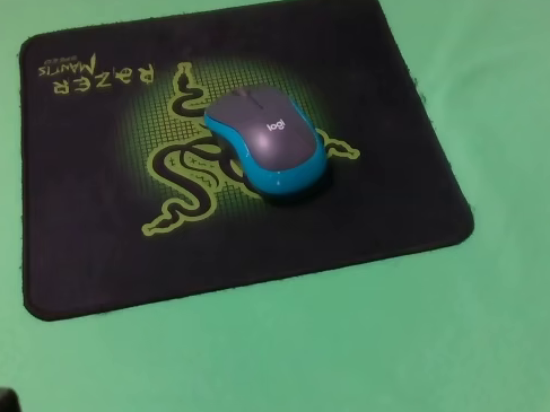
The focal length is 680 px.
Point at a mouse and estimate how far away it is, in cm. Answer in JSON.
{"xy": [267, 140], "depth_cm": 41.7}
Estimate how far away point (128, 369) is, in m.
0.375
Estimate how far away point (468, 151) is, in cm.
46.0
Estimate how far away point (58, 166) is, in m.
0.450
